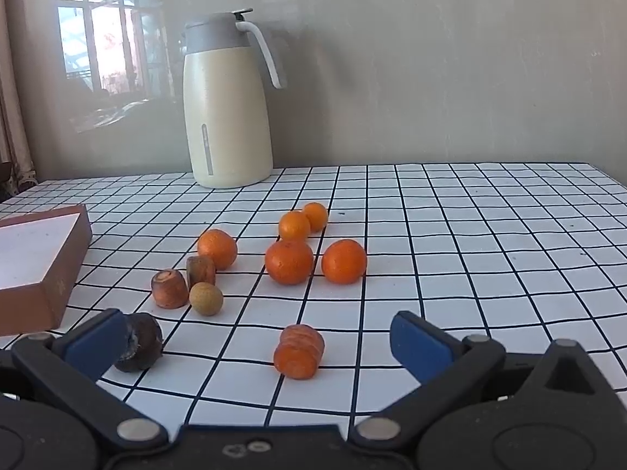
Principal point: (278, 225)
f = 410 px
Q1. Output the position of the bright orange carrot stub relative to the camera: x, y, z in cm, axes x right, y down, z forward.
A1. (2.2, 8.2, 24.0)

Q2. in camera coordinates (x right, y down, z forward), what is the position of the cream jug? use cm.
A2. (-5.2, -16.3, 59.7)

